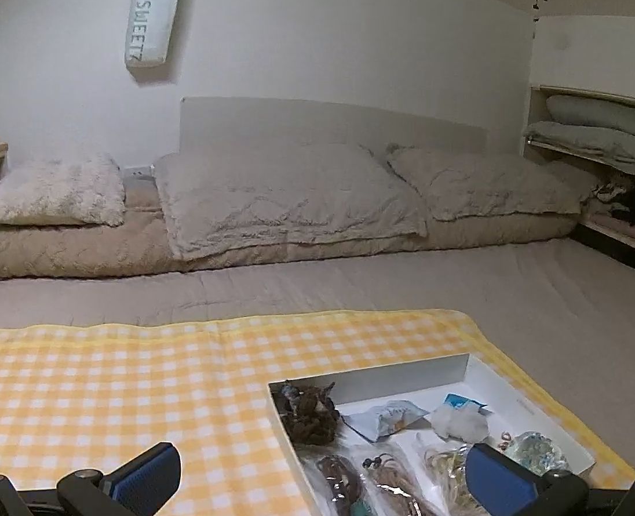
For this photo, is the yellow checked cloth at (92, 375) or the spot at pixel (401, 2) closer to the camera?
yellow checked cloth at (92, 375)
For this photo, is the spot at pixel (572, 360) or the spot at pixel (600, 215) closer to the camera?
spot at pixel (572, 360)
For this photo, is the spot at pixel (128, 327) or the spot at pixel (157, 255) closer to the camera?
spot at pixel (128, 327)
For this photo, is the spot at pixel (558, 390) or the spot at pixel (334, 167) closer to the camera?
spot at pixel (558, 390)
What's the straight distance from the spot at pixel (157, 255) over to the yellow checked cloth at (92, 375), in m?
0.436
